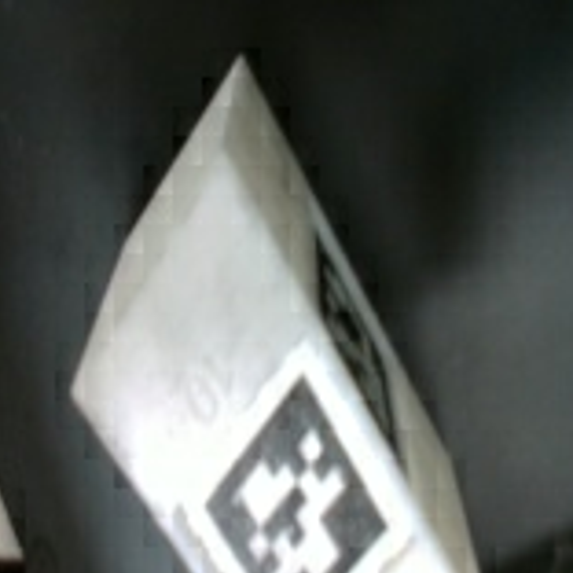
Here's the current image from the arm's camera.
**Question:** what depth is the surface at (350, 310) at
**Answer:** Maybe 99 mm.

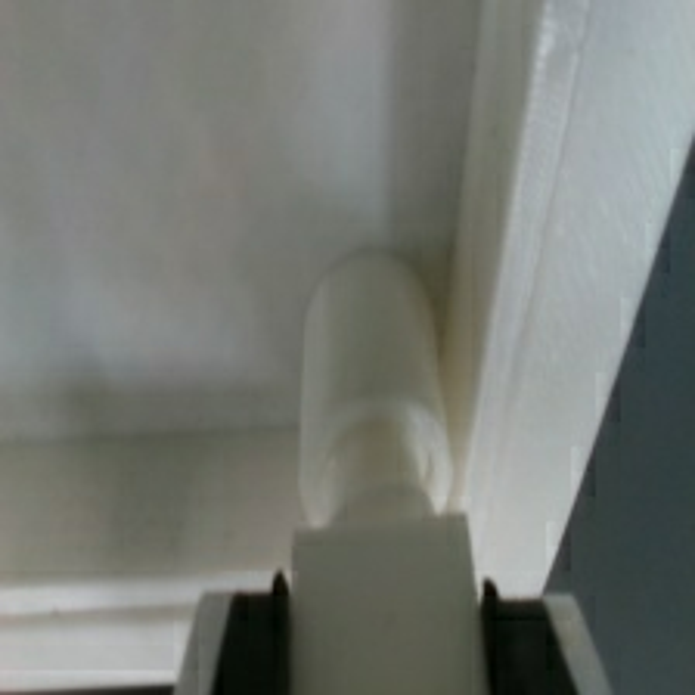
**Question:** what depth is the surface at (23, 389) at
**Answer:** Maybe 125 mm.

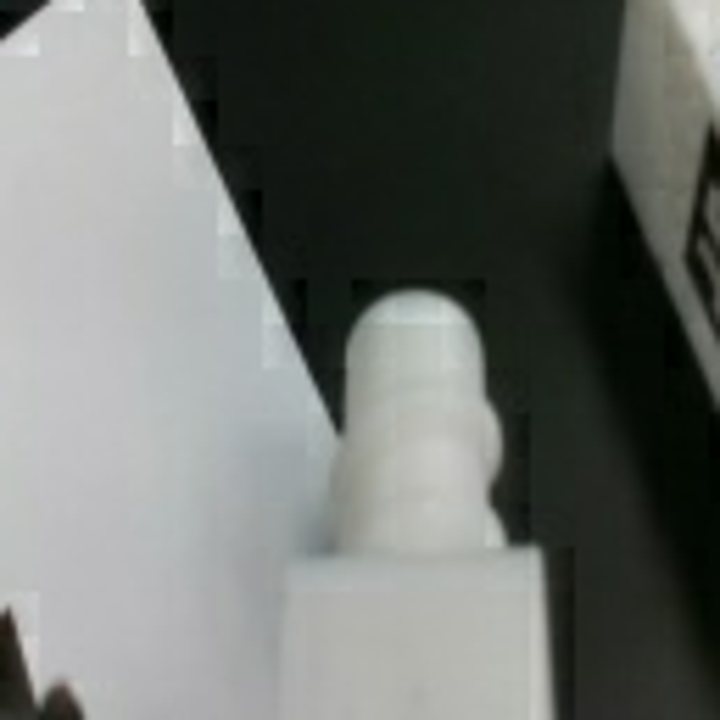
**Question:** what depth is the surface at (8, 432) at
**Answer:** Maybe 152 mm.

